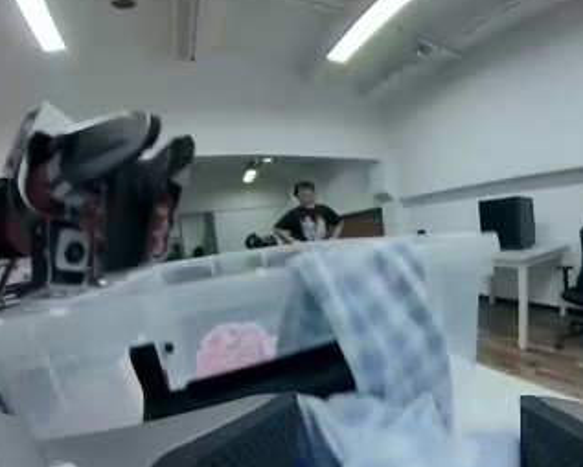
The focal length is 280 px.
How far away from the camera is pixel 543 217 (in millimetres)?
1959

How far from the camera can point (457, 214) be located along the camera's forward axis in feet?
10.211

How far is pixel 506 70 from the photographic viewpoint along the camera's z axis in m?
2.096

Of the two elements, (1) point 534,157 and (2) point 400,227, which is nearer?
(1) point 534,157

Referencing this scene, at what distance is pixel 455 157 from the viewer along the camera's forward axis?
2.943m

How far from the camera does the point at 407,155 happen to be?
380.9 centimetres

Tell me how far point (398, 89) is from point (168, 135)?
3.146m

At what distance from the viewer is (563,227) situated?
175.2 cm

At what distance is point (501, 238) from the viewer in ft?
6.508

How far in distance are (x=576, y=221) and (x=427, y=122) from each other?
2.321m

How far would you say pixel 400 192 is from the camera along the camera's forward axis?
405.8cm

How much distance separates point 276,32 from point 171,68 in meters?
1.320

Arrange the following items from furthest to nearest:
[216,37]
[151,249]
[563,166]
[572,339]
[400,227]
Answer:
[400,227], [216,37], [563,166], [572,339], [151,249]

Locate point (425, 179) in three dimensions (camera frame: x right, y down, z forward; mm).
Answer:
(1783, -790, 3494)

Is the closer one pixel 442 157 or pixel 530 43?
pixel 530 43

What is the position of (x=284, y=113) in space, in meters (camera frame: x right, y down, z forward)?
(-0.161, -1.606, 3.774)

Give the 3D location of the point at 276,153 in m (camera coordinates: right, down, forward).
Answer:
(-0.216, -1.030, 3.730)

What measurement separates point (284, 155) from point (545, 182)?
3.127 metres

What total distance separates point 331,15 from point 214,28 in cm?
126.6

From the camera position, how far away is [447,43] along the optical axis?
244.6cm

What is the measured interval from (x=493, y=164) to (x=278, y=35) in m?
2.917

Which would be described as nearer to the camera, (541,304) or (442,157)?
(541,304)

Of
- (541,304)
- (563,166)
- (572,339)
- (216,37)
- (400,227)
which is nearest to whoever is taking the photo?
(572,339)
